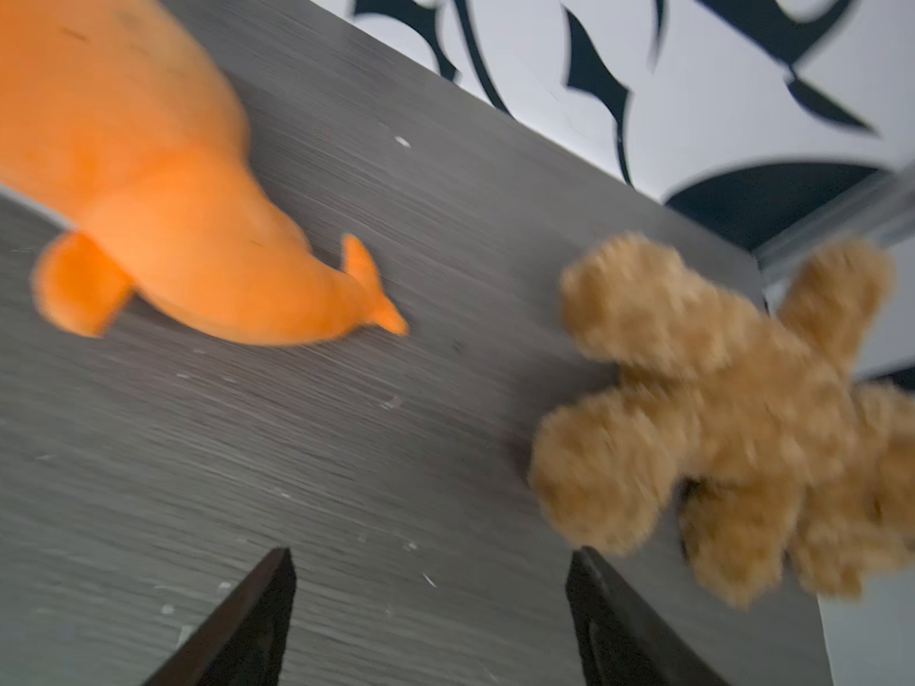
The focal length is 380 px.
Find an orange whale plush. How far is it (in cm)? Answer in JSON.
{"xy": [76, 98], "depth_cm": 14.8}
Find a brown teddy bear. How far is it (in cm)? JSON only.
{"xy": [831, 475], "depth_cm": 22.1}
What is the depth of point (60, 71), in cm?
14.5
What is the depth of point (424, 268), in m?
0.28
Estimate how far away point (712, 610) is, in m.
0.23
